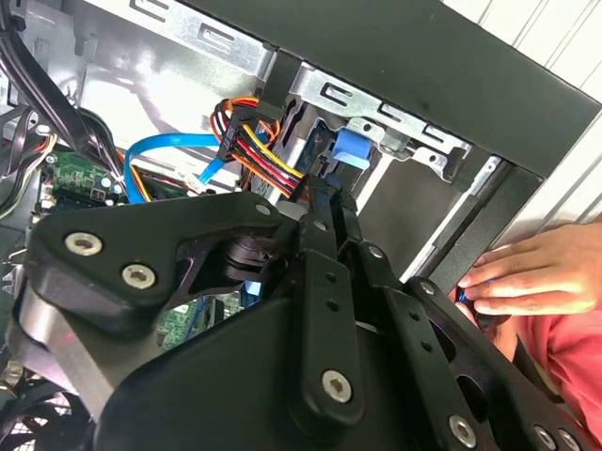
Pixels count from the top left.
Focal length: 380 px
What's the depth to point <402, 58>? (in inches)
5.2
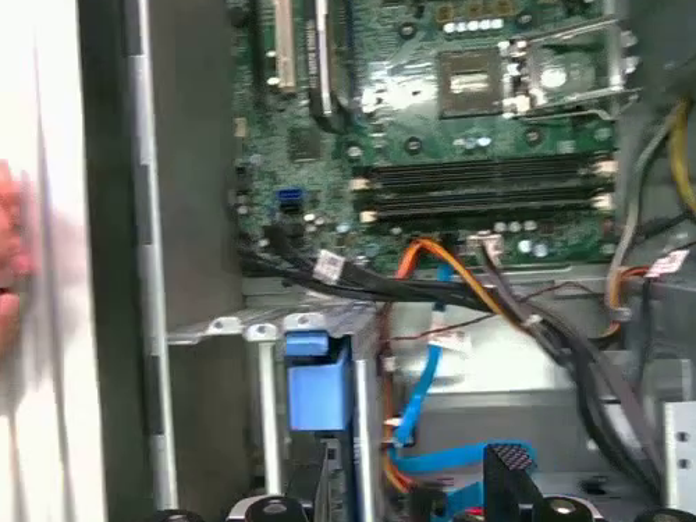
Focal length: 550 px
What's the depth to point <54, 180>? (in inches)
15.9
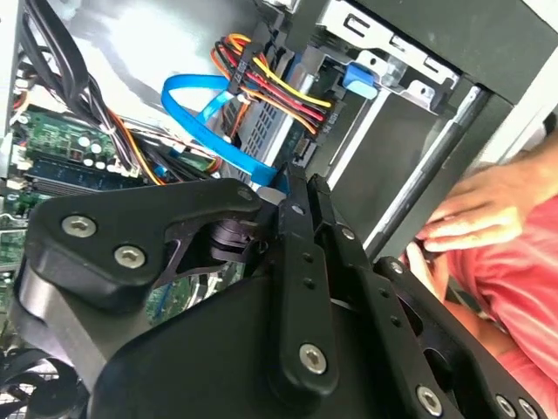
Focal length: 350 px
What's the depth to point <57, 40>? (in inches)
6.0
